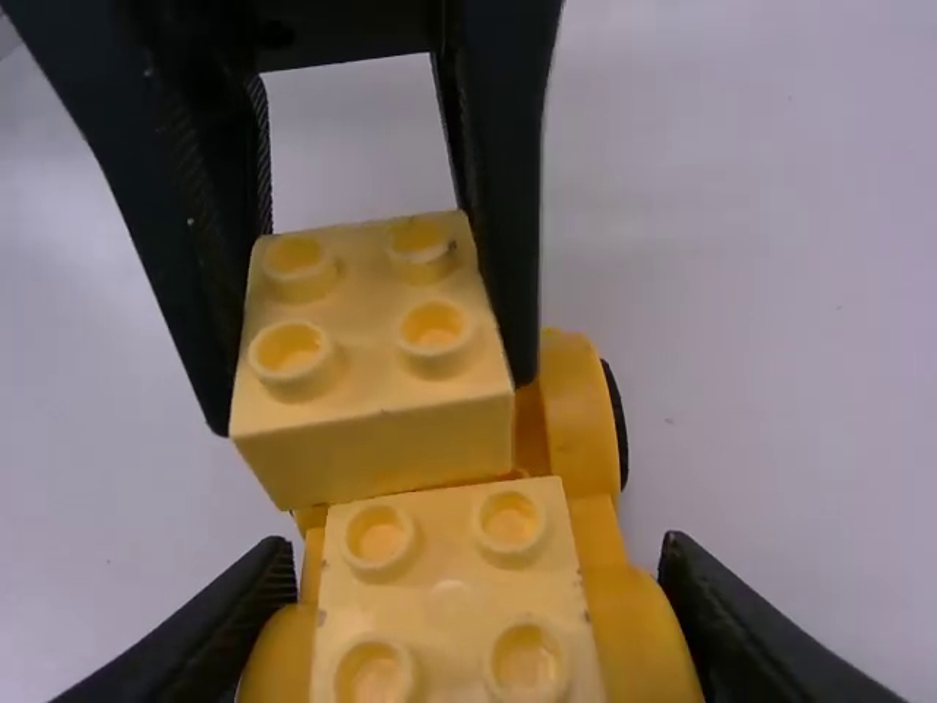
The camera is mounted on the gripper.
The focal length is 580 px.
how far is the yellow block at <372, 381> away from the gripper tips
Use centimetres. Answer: 4.3
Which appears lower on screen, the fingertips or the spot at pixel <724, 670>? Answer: the spot at pixel <724, 670>
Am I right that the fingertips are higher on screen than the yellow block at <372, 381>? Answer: no
